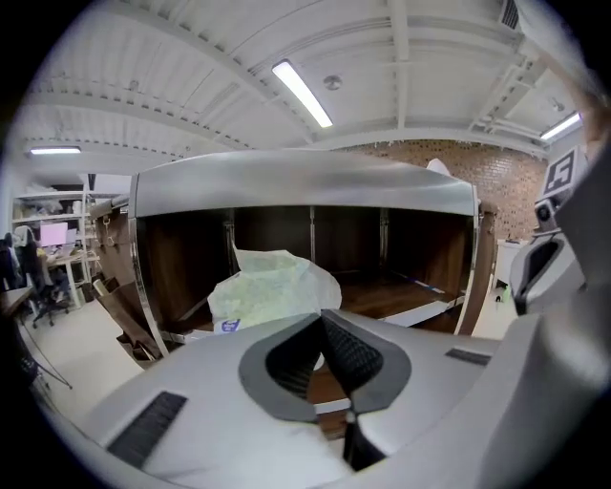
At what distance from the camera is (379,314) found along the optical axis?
28.6 centimetres

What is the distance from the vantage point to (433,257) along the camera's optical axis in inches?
14.65

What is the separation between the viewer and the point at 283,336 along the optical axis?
0.070 metres

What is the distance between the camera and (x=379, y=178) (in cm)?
18.3

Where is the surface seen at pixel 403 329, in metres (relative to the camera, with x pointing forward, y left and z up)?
(0.067, -0.053, -0.050)

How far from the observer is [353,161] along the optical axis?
0.576 feet

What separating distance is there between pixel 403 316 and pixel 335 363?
0.269 meters

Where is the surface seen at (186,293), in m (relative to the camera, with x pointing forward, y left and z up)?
(0.285, 0.312, -0.129)

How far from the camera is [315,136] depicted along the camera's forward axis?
7.685 feet

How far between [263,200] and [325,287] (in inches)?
4.94

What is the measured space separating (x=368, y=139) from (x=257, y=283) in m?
2.714

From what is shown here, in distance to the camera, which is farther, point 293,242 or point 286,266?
point 293,242

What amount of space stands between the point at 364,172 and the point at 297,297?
177 millimetres

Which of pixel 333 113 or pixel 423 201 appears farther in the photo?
pixel 333 113

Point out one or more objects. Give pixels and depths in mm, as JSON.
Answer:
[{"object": "shelf", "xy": [388, 292], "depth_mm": 391}]

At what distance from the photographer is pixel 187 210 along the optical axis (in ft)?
0.521

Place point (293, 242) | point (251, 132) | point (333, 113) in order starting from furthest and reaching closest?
point (251, 132) → point (333, 113) → point (293, 242)

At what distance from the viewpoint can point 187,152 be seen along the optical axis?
2.168m
